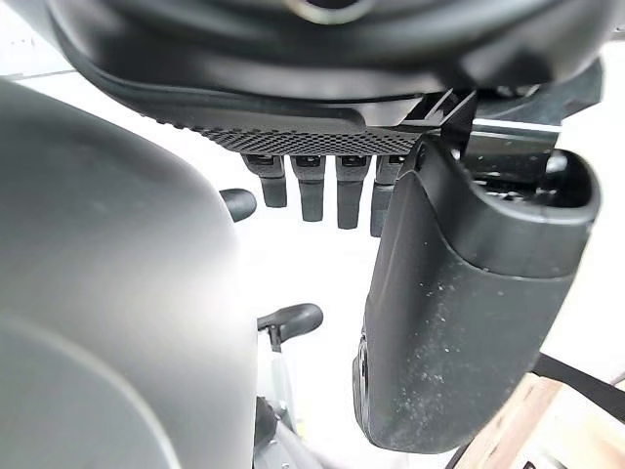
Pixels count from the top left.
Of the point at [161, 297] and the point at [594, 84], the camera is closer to the point at [594, 84].
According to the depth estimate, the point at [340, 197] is 17.0 centimeters from the camera.
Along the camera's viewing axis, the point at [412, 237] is 6.4 centimeters out.
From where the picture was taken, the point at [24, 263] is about 6.5 centimeters away.
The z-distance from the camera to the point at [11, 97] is 8.1 centimeters.
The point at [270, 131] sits 7.4 centimeters from the camera.
